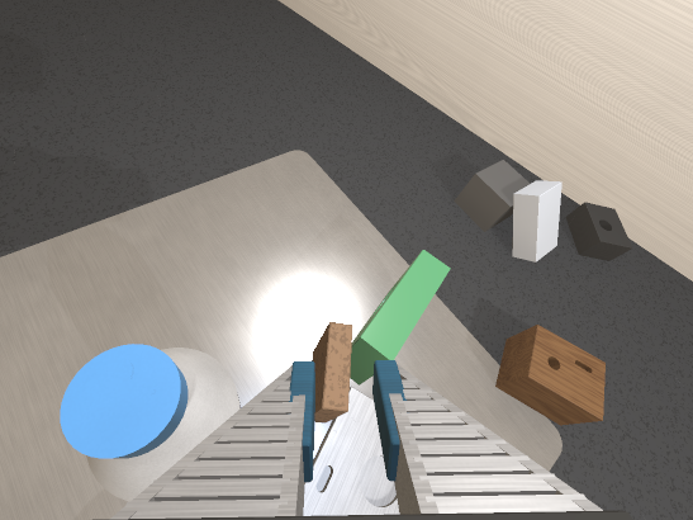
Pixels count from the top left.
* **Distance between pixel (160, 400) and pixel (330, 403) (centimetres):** 12.5
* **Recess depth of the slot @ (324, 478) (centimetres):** 1.0
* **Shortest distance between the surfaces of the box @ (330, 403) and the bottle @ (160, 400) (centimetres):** 4.6
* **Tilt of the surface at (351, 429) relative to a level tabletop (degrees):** 0
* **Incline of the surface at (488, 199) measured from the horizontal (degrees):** 90
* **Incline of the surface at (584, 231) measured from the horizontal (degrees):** 90
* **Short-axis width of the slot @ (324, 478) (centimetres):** 0.7
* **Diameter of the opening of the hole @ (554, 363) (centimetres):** 1.1
